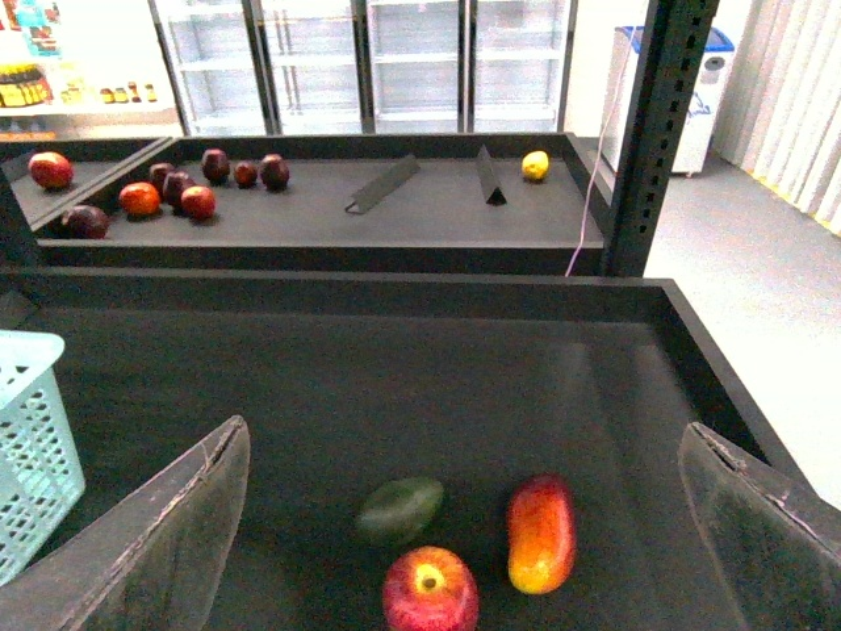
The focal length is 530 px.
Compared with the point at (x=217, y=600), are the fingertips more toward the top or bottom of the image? top
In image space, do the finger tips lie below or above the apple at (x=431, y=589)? above
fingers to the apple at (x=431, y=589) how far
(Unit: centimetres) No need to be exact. 38 cm
